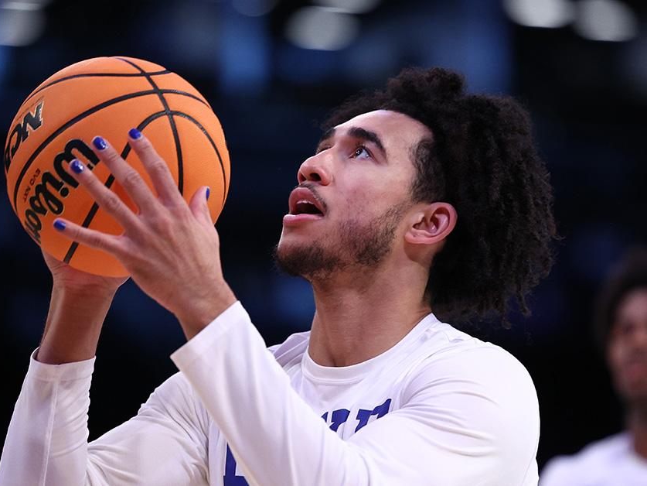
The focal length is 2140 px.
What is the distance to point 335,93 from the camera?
52.9 feet

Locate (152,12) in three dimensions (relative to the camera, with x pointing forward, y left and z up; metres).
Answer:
(15.33, 1.23, 1.65)

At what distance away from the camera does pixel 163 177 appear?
429cm

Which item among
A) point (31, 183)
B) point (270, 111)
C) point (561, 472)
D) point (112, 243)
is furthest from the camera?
point (270, 111)

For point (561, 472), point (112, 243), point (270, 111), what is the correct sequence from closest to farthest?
point (112, 243) → point (561, 472) → point (270, 111)

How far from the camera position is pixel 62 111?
4990 mm

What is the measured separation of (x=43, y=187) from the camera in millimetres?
4885

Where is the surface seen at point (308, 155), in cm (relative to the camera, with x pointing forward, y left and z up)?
(1580, 11, 65)

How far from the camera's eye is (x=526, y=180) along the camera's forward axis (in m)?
6.65

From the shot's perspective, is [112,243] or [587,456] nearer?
[112,243]

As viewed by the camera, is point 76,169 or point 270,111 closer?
point 76,169

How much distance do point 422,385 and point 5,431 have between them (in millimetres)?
11284

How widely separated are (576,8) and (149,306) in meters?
4.11

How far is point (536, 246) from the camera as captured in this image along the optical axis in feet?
21.9

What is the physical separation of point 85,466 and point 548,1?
11.7 m

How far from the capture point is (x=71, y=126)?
16.1ft

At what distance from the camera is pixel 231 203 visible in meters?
16.3

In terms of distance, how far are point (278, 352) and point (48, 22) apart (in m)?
9.14

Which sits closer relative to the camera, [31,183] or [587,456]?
[31,183]

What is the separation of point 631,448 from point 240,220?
588 cm

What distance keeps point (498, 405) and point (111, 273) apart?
98cm

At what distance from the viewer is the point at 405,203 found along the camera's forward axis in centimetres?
620

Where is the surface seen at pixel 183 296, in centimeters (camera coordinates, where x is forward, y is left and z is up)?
(425, 28, -11)
